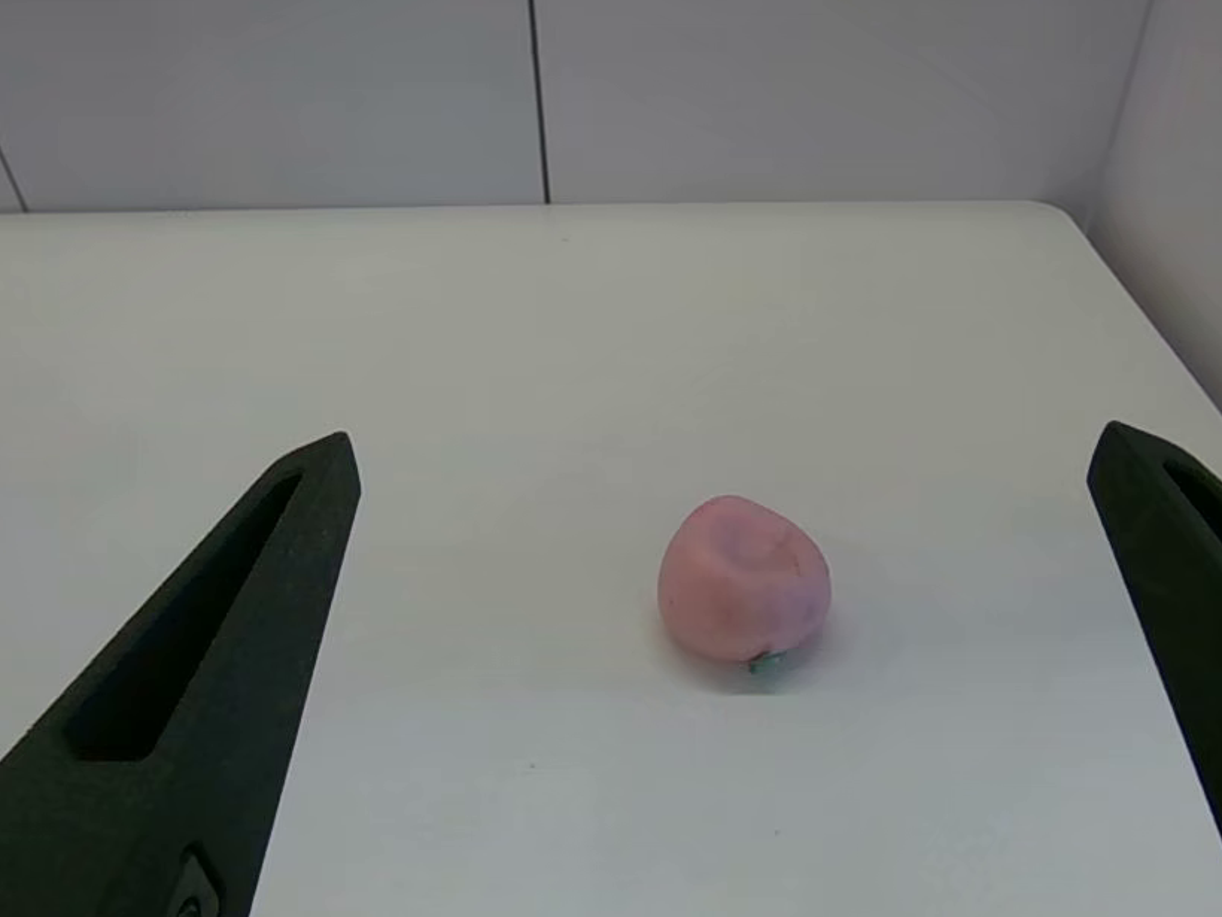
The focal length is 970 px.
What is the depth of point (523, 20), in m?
0.62
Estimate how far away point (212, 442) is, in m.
0.47
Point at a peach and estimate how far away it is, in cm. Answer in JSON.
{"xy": [741, 570], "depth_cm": 31.7}
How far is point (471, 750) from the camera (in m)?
0.32
